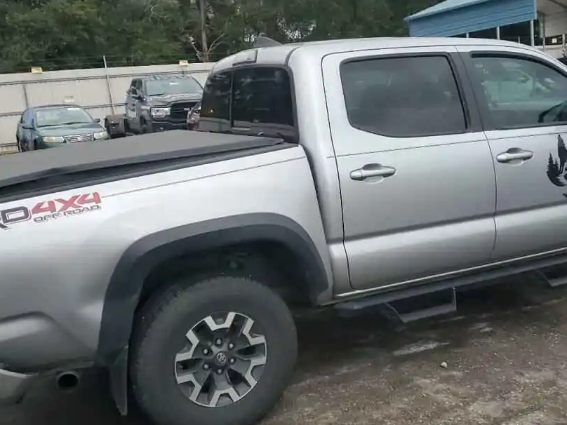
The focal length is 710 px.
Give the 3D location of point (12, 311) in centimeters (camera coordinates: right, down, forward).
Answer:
(-115, 42, 304)

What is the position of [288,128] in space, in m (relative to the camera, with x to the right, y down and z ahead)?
(0.03, -0.46, 3.91)

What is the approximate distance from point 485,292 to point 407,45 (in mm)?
2260

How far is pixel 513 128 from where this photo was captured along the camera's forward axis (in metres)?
4.29

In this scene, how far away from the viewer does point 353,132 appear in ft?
12.5

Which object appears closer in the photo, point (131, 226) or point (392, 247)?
point (131, 226)

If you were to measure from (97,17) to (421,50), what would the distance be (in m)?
39.1

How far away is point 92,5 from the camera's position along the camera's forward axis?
40.6 meters

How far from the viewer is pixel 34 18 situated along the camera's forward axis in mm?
39153

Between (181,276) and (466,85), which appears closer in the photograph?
(181,276)

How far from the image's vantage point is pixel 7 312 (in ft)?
9.93

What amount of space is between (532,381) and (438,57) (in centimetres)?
198

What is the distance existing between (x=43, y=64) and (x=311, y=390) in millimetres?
39142

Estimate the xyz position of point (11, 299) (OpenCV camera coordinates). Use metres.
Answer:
(-1.14, 0.37, 3.02)

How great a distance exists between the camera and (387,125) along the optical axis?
396 cm

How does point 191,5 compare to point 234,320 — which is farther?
point 191,5

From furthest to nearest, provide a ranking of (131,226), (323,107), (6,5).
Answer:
1. (6,5)
2. (323,107)
3. (131,226)

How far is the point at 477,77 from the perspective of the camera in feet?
14.1

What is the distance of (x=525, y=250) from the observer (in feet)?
14.2

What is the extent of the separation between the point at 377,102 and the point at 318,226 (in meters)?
0.84

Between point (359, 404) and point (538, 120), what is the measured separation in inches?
83.0

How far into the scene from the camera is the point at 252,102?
14.4ft

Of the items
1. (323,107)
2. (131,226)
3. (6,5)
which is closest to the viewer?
(131,226)
